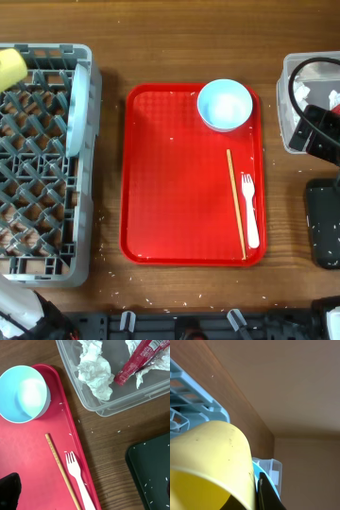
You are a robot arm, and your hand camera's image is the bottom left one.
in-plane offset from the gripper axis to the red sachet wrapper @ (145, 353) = Right: 3.8 inches, then up: 2.9 inches
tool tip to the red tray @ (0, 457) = 13.9 inches
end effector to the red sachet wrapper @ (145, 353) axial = 9.8 inches
